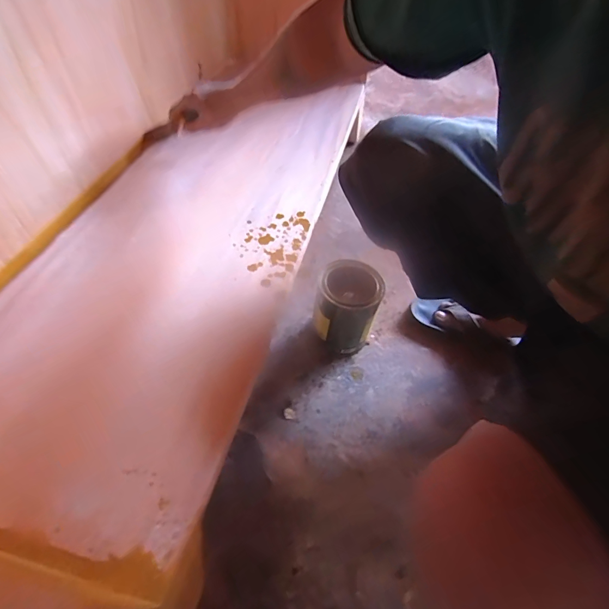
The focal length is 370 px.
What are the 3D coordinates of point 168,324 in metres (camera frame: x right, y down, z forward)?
(-0.179, 0.026, 0.479)

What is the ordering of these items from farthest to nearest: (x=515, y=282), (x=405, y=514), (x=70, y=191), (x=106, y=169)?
(x=106, y=169), (x=70, y=191), (x=405, y=514), (x=515, y=282)

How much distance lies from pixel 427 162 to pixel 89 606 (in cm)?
53.7

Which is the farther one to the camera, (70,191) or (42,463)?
(70,191)

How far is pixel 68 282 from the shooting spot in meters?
0.50

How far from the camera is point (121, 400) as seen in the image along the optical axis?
16.28 inches

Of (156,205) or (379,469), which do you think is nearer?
(379,469)

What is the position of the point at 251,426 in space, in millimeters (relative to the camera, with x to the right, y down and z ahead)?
(-81, 187, 562)

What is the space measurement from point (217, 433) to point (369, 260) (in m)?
0.53

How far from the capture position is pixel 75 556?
32.1cm

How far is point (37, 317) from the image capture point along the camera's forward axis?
46.4cm

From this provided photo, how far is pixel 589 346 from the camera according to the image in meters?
0.32

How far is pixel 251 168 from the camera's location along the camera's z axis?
0.72m

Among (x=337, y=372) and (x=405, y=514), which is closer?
(x=405, y=514)

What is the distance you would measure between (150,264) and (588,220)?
511 mm

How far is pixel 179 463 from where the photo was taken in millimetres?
378

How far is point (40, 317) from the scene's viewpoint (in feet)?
1.52

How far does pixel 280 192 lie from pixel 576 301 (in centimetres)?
51.1

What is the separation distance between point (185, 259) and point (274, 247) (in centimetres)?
13.7

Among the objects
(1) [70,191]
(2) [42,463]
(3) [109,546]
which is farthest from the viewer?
(1) [70,191]

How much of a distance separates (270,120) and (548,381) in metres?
0.75

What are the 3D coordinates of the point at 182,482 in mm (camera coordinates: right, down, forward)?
(-122, 178, 366)

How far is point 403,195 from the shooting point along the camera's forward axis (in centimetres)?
44.7
